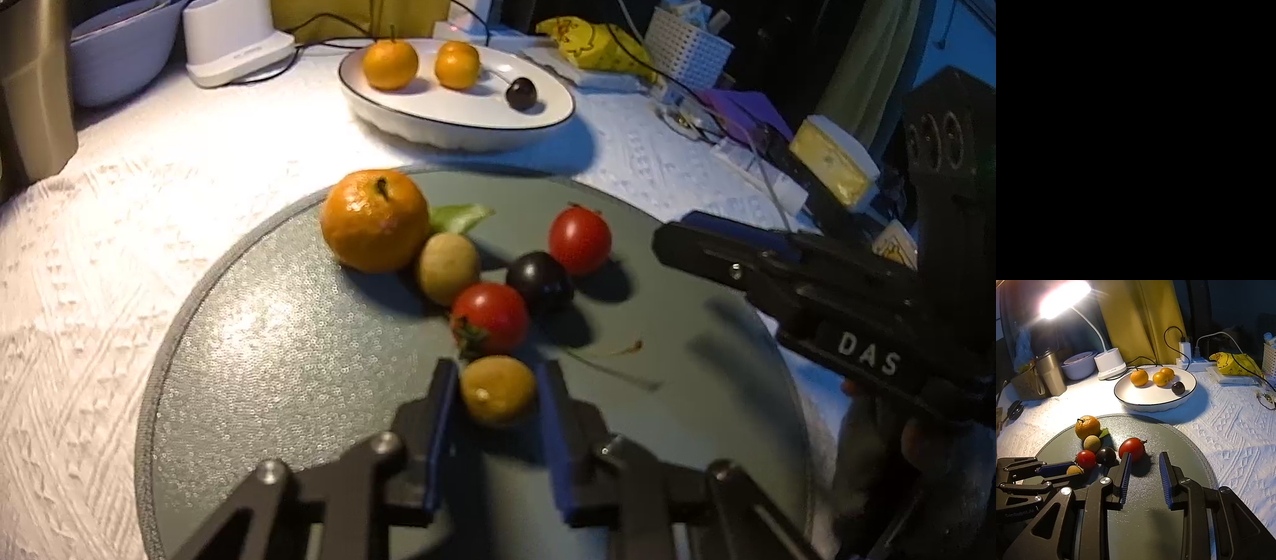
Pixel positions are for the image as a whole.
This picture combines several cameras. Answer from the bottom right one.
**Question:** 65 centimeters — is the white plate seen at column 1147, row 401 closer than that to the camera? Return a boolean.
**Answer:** true

